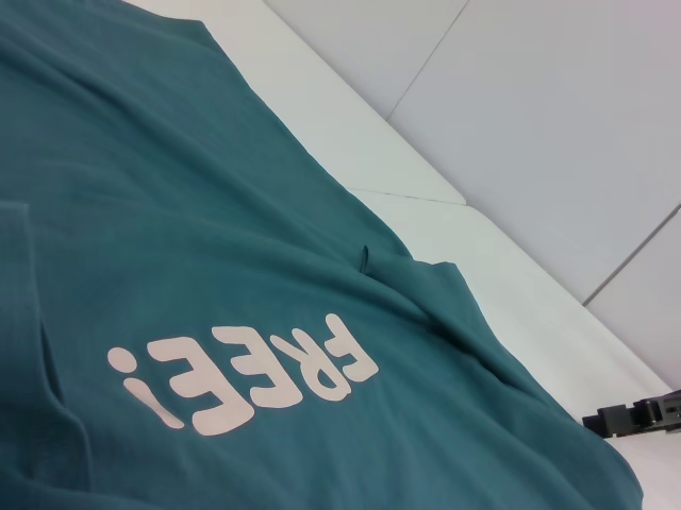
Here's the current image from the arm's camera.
Question: How far is pixel 239,322 from where the picture was taken in cm? No need to be exact.
Answer: 35 centimeters

Question: Depth reading at pixel 419,445 in cm? No need to be exact.
Answer: 35 centimeters

Question: Pixel 610,68 from pixel 239,322, distance in cm? No need to be exact.
Answer: 62 centimeters

Question: does pixel 267,165 exceed 30 centimeters in distance from the camera
Return a boolean.
Answer: True

Question: Camera-to-pixel 610,68 range in cm? No need to be exact.
Answer: 76 centimeters

